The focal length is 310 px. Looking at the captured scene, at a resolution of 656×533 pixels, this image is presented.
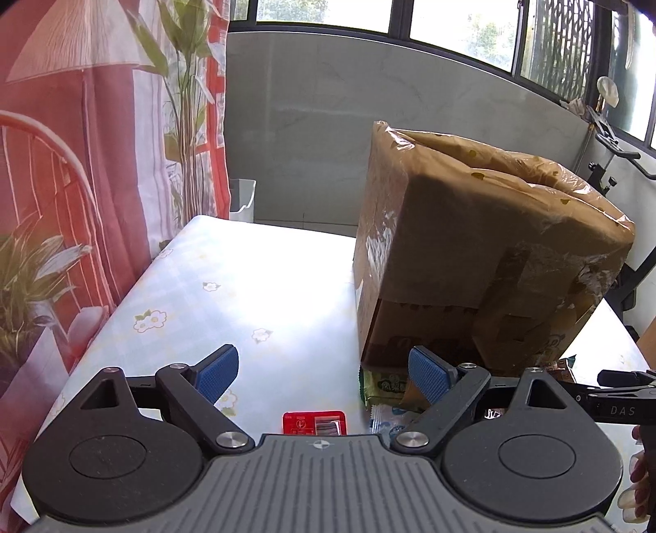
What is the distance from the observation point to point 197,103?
52.4 centimetres

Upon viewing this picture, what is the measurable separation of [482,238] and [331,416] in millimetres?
207

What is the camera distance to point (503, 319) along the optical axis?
10.31 inches

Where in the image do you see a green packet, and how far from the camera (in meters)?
(386,388), 0.282 meters

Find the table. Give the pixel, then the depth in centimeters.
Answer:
[246, 287], 40.9 centimeters

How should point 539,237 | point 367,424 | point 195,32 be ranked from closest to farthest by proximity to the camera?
point 539,237 → point 367,424 → point 195,32

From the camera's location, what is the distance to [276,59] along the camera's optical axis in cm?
110.2

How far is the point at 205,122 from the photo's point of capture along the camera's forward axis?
58.7 cm

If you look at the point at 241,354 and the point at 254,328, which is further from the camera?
the point at 254,328

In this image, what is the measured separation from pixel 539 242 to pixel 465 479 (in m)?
0.241

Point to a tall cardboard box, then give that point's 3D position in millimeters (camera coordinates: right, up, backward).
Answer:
(472,254), at (122, 18, -229)

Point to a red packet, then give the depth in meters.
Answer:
(314, 422), 0.262 meters

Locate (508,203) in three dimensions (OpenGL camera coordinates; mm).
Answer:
(140, 56, -196)

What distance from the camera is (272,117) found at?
126.8 cm

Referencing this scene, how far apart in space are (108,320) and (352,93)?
4.376 feet

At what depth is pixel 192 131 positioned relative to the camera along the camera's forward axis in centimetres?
53.1

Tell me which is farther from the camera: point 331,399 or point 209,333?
point 209,333

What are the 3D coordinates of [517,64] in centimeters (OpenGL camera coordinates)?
(112.0, 122.5, -116.7)

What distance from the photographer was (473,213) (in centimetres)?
20.5

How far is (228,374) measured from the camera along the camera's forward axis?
12.8cm

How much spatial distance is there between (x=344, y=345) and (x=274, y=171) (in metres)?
1.269
